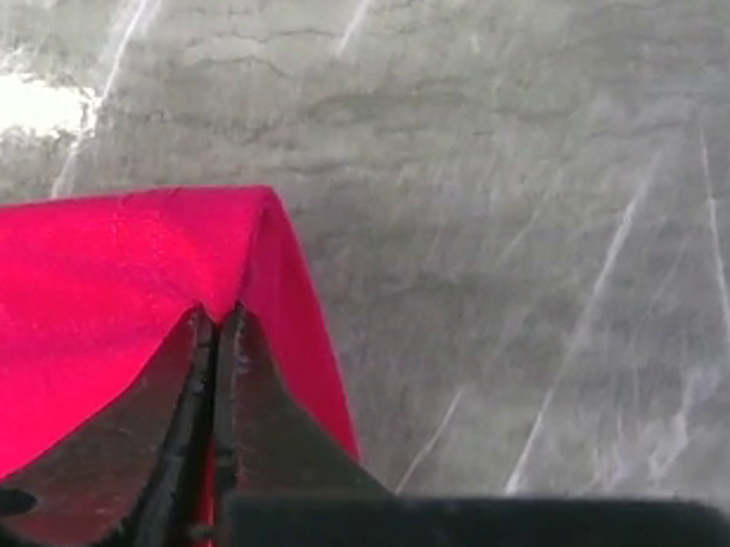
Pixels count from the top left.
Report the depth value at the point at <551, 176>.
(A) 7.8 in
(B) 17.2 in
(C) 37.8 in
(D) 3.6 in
(A) 7.8 in
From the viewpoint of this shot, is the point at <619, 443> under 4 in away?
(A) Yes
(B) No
(B) No
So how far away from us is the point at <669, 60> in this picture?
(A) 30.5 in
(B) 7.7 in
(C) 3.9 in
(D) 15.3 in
(B) 7.7 in
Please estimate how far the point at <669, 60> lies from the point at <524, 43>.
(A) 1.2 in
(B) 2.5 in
(A) 1.2 in
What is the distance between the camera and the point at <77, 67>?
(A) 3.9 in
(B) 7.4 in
(B) 7.4 in
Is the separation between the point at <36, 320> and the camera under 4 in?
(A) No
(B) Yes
(A) No
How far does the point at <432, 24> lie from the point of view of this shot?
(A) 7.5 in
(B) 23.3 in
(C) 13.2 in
(A) 7.5 in
